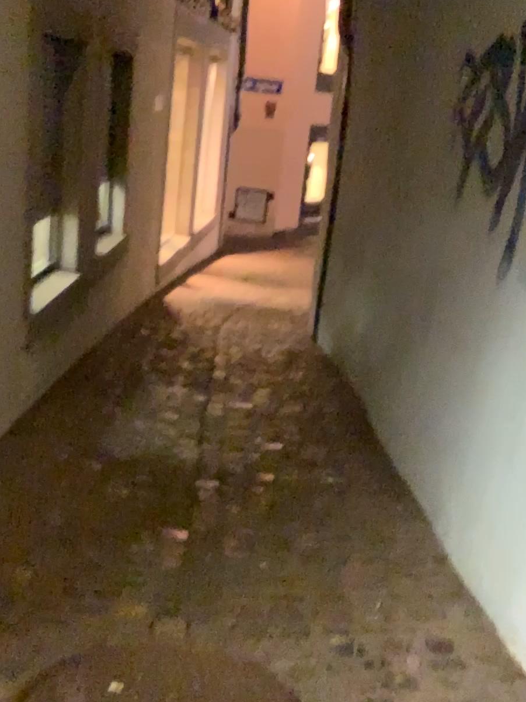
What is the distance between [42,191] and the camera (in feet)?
14.7

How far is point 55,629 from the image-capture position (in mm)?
2511

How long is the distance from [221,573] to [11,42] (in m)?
2.06

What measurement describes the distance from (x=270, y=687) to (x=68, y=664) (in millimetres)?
516

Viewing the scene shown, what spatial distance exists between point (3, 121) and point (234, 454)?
1.67m

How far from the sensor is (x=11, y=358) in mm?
3978

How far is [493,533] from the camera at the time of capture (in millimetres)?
2789

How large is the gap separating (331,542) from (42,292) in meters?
2.05

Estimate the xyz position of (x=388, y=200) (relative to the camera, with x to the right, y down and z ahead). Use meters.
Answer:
(0.64, -0.76, 4.76)

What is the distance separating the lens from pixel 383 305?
184 inches

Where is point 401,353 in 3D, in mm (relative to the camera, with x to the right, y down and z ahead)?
(621, 14, 4190)

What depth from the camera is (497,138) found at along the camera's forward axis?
311 cm

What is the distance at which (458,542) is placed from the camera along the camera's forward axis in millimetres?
3099

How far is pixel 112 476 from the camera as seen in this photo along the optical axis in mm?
3656

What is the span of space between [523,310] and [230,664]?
130 centimetres

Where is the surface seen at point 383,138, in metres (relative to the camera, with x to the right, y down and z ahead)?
(0.63, -1.11, 4.91)

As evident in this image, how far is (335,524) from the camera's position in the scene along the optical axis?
3.42 metres
